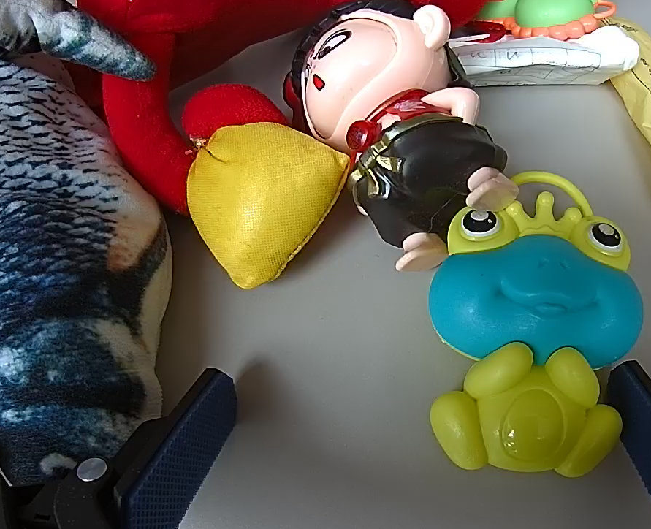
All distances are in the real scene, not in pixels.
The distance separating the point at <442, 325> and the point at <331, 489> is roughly 0.05 m.
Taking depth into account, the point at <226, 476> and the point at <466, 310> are 0.08 m apart.
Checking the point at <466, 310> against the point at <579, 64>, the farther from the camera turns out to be the point at <579, 64>.
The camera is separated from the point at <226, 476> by 0.11 m.
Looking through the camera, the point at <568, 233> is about 0.09 m away.
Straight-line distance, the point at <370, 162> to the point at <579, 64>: 0.10 m.
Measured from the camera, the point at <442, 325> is 0.09 m away.
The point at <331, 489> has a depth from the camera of 0.10 m.
